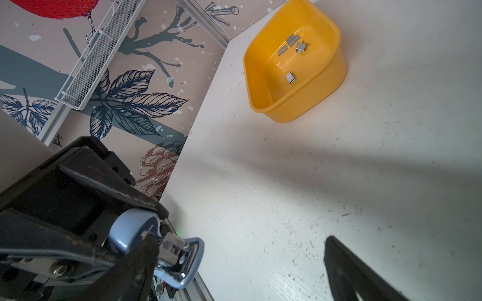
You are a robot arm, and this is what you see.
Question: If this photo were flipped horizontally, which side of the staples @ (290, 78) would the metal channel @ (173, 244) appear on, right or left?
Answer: right

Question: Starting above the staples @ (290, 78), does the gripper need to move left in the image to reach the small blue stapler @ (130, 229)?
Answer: yes

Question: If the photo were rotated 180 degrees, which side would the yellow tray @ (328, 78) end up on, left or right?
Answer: left

